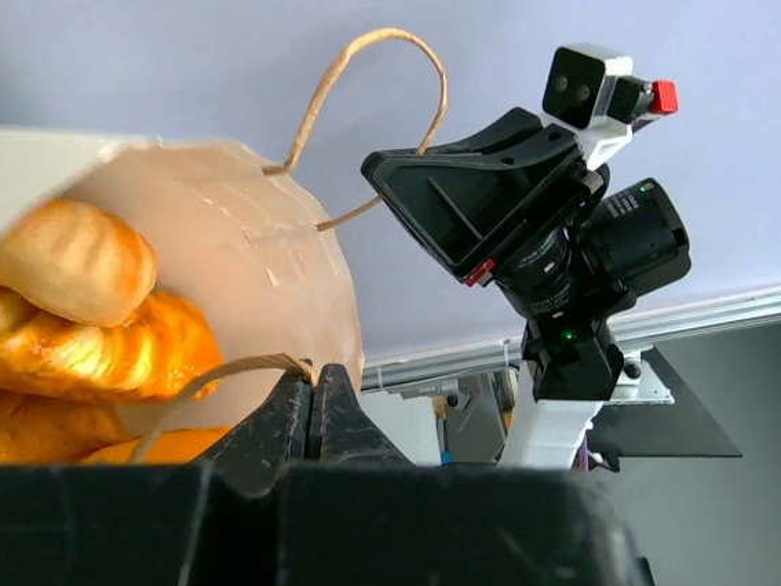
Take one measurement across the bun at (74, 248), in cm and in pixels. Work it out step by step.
Physical span ≈ 4.7 cm
Edge pixels: (46, 309), (94, 207)
Span in the image = sqrt((94 - 46)^2 + (309 - 207)^2) = 113 px
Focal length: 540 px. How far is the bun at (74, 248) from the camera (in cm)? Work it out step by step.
Distance from the camera = focal length * physical span / span in the image = 540 * 4.7 / 113 = 22.5 cm
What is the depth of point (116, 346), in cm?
24.7
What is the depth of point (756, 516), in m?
1.990
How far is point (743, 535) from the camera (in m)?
1.982
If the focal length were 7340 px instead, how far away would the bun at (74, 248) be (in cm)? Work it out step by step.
Distance from the camera = focal length * physical span / span in the image = 7340 * 4.7 / 113 = 305.3 cm
